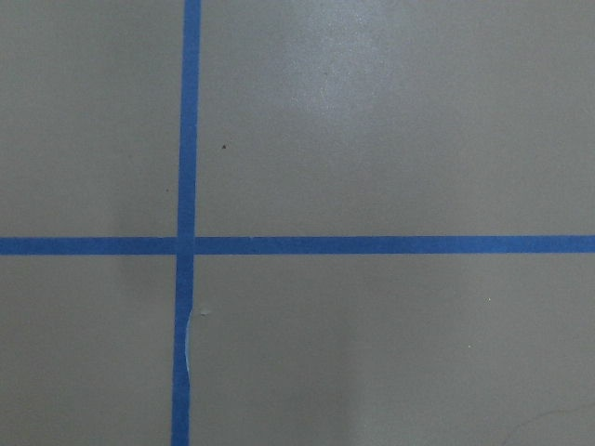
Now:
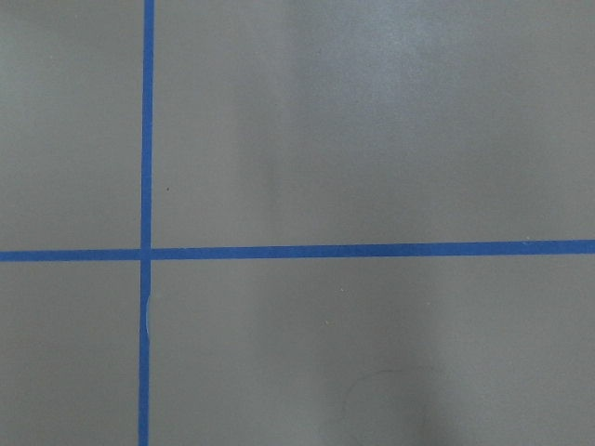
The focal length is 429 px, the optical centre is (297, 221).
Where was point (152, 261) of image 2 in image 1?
[196, 257]
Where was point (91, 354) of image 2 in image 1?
[89, 405]
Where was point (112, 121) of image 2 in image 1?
[134, 46]
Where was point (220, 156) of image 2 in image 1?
[306, 106]
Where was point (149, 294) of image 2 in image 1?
[190, 307]
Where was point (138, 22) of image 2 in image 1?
out of view
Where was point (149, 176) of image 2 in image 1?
[193, 129]
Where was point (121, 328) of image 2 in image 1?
[142, 362]
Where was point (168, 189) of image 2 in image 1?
[224, 150]
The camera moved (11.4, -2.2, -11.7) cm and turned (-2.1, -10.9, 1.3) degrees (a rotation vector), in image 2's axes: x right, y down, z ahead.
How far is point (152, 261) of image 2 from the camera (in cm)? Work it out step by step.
In image 1: (196, 257)
Lens distortion: small
Corrected for the turn = (196, 257) rotated by (2.1, 10.9, -1.3) degrees = (280, 242)
Disparity in x = 280 − 152 = 128 px
Pixels from centre = 280 − 297 = -17 px
Depth = (focal length × move right − pixels from centre × move ahead) / disparity = (429 × 11.4 − (-17) × (-11.7)) / 128 = (4890.6 − 198.9) / 128 = 4691.7 / 128 = 36.7 cm
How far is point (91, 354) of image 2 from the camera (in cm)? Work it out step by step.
In image 1: (89, 405)
Lens distortion: small
Corrected for the turn = (89, 405) rotated by (2.1, 10.9, -1.3) degrees = (188, 378)
Disparity in x = 188 − 91 = 97 px
Pixels from centre = 188 − 297 = -109 px
Depth = (focal length × move right − pixels from centre × move ahead) / disparity = (429 × 11.4 − (-109) × (-11.7)) / 97 = (4890.6 − 1275.3) / 97 = 3615.3 / 97 = 37.3 cm
